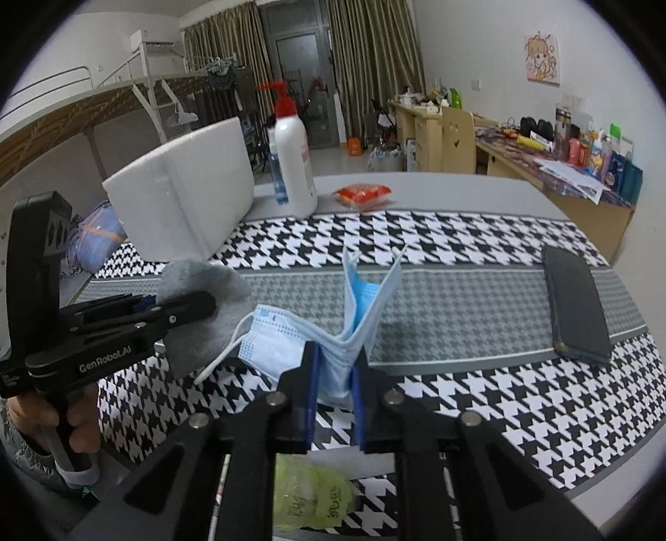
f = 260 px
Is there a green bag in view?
yes

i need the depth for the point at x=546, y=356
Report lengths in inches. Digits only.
6.0

